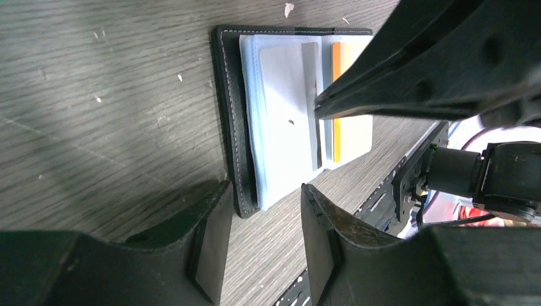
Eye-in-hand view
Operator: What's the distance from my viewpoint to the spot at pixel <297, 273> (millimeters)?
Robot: 221 millimeters
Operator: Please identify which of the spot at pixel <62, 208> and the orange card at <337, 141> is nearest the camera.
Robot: The spot at pixel <62, 208>
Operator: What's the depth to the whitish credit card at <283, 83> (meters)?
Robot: 0.157 meters
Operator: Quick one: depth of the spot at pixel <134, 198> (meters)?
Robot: 0.118 meters
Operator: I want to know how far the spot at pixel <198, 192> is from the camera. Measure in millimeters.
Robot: 141 millimeters
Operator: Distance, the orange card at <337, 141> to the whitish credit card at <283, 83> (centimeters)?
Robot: 7.1 centimeters
